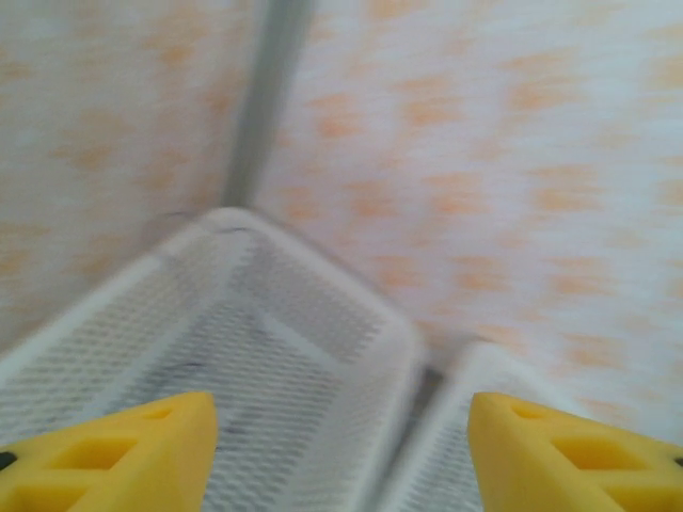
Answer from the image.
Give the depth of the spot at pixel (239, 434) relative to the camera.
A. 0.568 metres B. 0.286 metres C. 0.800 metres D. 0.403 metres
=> D. 0.403 metres
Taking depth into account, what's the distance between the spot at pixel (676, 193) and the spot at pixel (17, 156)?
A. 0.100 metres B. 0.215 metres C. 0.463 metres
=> C. 0.463 metres
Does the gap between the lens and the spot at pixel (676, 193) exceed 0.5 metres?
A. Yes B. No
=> B. No
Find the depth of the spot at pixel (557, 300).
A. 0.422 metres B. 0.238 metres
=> A. 0.422 metres
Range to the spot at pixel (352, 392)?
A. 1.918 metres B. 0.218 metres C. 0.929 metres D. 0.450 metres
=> D. 0.450 metres
